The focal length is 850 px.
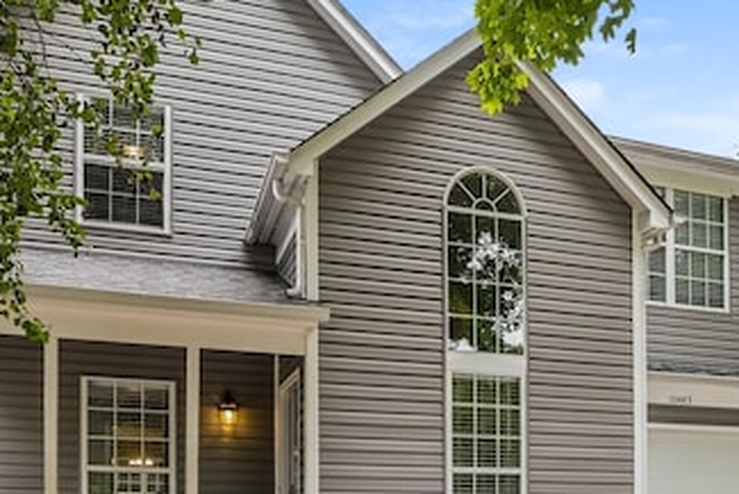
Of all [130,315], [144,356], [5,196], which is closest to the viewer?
[5,196]

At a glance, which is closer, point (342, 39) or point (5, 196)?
point (5, 196)

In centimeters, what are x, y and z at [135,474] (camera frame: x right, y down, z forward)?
(-243, 237, 891)

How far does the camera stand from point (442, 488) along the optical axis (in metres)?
8.00

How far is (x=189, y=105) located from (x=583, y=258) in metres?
4.65

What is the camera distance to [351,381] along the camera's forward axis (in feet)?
25.9

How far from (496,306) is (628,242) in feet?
5.44

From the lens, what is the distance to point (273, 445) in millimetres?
9233

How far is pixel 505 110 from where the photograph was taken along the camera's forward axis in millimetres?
8699

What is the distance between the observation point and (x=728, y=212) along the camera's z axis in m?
11.3

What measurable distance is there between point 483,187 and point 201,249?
319 centimetres

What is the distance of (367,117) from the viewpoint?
8.08 meters

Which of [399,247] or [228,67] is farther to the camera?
[228,67]

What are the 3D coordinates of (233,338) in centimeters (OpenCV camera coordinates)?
(-121, 81, 762)

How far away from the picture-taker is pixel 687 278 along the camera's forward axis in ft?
36.3

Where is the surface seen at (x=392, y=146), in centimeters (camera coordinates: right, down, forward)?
(23, -98, 829)

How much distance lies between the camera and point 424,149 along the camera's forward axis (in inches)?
331

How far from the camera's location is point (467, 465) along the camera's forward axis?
26.7ft

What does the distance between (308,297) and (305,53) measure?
374 cm

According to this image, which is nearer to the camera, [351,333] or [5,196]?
[5,196]

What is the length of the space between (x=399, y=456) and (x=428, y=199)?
2476 millimetres

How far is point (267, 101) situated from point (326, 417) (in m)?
4.05

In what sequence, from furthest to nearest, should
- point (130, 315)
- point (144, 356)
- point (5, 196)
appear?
point (144, 356)
point (130, 315)
point (5, 196)
